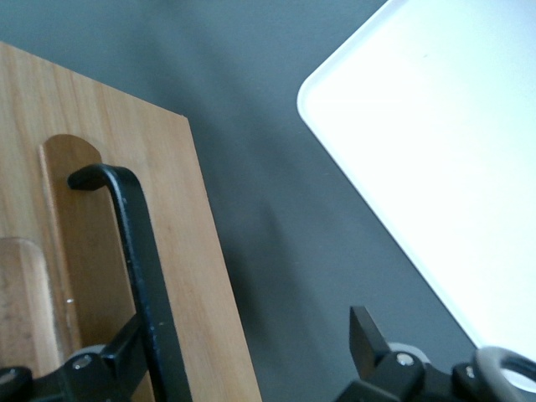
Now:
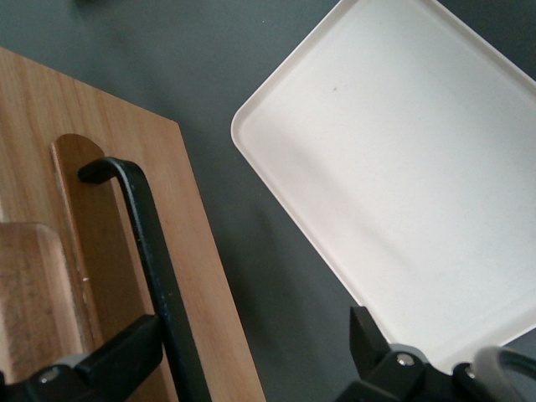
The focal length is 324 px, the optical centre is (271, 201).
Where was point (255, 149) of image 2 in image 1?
[325, 123]
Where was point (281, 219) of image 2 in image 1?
[353, 203]
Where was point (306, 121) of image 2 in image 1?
[387, 92]
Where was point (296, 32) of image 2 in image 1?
out of view
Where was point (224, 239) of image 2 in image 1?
[283, 223]
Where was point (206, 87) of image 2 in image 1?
[268, 53]
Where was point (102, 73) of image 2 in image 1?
[149, 38]
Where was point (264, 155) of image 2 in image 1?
[334, 129]
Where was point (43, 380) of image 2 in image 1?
on the gripper
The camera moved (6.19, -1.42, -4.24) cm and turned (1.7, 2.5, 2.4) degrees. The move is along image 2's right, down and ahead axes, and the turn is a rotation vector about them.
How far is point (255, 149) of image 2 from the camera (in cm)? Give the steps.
Match in image 1: (325, 123)
Lens distortion: small
With the camera's turn undone = (325, 123) rotated by (-1.7, -2.5, -2.4) degrees = (307, 132)
Disparity in x = 307 - 255 = 52 px
Pixels from centre = 307 - 271 = 36 px
Depth = (focal length * move right - pixels from centre * move ahead) / disparity = (324 * 6.19 - 36 * (-4.24)) / 52 = (2005.56 - (-152.64)) / 52 = 2158.2 / 52 = 41.5 cm
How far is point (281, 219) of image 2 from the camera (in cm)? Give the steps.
Match in image 1: (353, 203)
Lens distortion: small
With the camera's turn undone = (353, 203) rotated by (-1.7, -2.5, -2.4) degrees = (338, 209)
Disparity in x = 338 - 281 = 57 px
Pixels from centre = 338 - 271 = 67 px
Depth = (focal length * move right - pixels from centre * move ahead) / disparity = (324 * 6.19 - 67 * (-4.24)) / 57 = (2005.56 - (-284.08)) / 57 = 2289.64 / 57 = 40.2 cm
